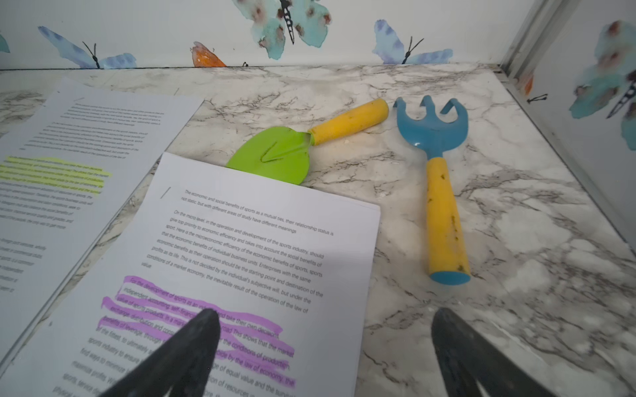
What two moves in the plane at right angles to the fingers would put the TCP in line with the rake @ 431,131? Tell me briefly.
Approximately 11.2 cm right and 4.3 cm up.
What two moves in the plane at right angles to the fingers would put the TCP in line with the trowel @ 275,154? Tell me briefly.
Approximately 4.4 cm left and 2.6 cm up.
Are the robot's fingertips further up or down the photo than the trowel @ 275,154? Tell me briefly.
In the photo, the robot's fingertips appear further down.
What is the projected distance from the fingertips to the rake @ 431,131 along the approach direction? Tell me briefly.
Estimated 16.8 cm.
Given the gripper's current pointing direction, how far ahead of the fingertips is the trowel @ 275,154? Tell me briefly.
Roughly 14.5 cm.
